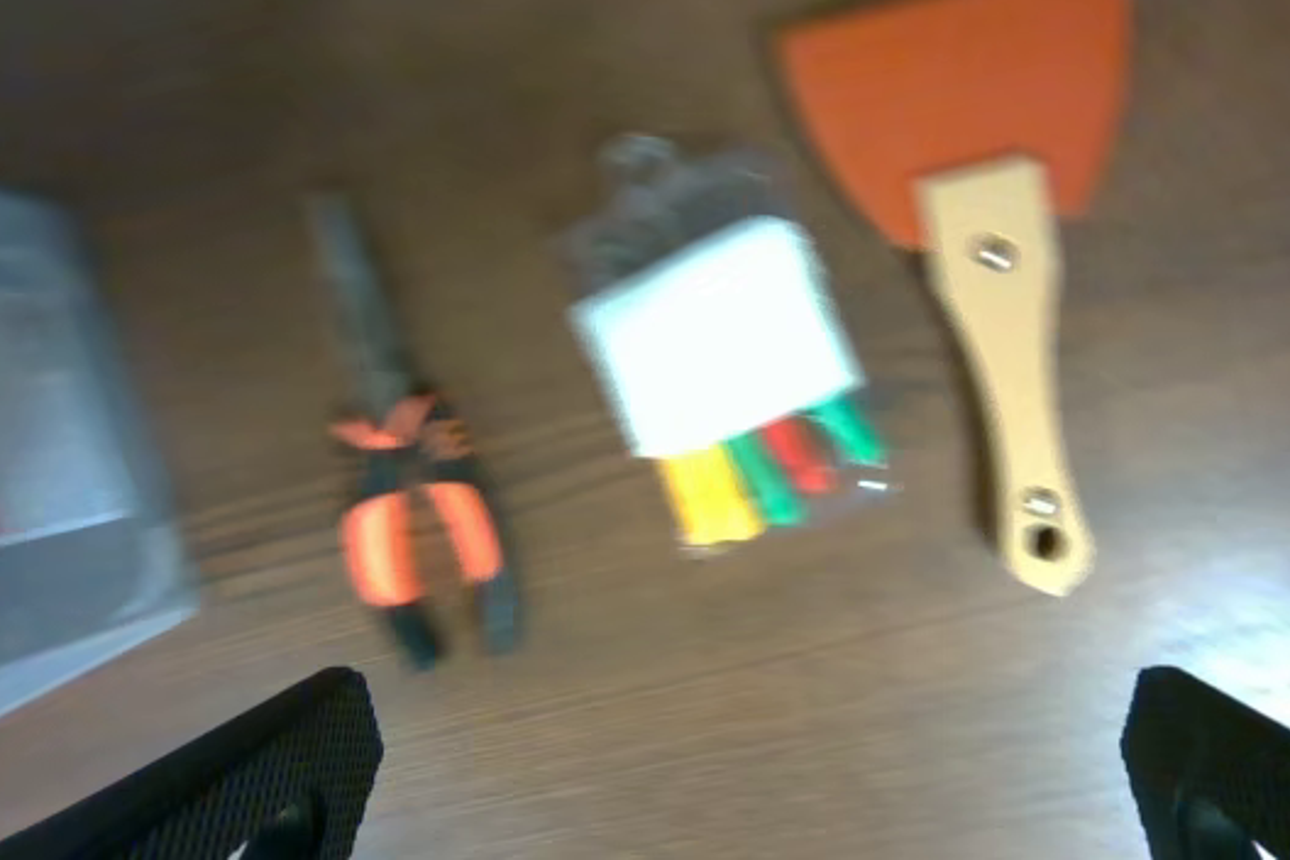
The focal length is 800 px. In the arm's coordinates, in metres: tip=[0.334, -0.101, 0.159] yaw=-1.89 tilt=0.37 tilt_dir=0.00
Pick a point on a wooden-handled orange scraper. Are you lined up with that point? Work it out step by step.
Wooden-handled orange scraper: pixel (1005, 299)
Where the gripper would land: (802, 492)
Gap right in the image: about 0.058 m
Gap up in the image: about 0.059 m
Image right, in the arm's axes = (cos(yaw), sin(yaw)) = (cos(-1.89), sin(-1.89)) = (-0.314, -0.949)
Image up, in the arm's axes = (-sin(yaw), cos(yaw)) = (0.949, -0.314)
Move = gap right * image right + gap up * image up = 0.058 * (-0.314, -0.949) + 0.059 * (0.949, -0.314) = (0.038, -0.074) m
Target = tip + move = (0.334, -0.101) + (0.038, -0.074) = (0.372, -0.175) m
Distance to move = sqrt(0.038^2 + (-0.074)^2) = 0.083 m
Lined up (within 0.02 m)? 0.083 >= 0.02, so no
